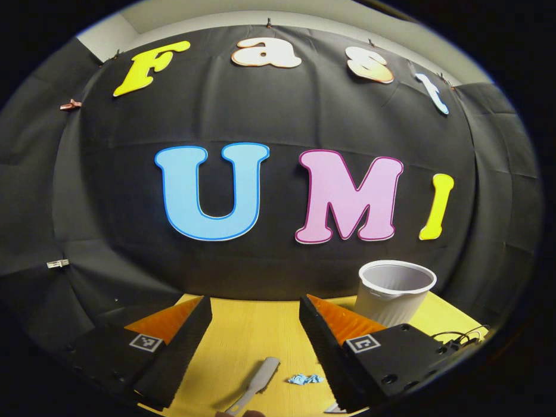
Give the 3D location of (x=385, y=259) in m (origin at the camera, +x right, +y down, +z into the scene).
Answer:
(0.369, 0.190, 0.554)

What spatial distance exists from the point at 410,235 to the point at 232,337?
0.666 m

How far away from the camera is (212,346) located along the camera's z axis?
0.349m

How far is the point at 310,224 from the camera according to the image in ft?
1.657

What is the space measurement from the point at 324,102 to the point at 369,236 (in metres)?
0.459

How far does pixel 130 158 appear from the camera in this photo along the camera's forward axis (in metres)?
0.410

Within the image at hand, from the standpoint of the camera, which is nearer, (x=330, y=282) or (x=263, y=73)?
(x=263, y=73)

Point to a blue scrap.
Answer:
[304,379]

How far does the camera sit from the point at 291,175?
47.5 cm

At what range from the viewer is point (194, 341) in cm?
8.6

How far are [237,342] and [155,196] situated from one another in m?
0.507

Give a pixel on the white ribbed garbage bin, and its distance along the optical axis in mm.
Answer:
(394, 292), 302 mm

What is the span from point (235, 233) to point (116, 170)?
433 millimetres

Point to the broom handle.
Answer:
(257,381)

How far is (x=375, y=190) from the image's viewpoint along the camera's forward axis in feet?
1.645

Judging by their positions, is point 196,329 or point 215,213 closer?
point 196,329

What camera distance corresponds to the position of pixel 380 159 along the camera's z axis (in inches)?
19.10

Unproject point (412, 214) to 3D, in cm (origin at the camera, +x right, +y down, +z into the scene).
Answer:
(45.6, 1.8, 52.7)

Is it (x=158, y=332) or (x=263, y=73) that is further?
(x=263, y=73)

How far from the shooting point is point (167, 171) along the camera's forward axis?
0.427m
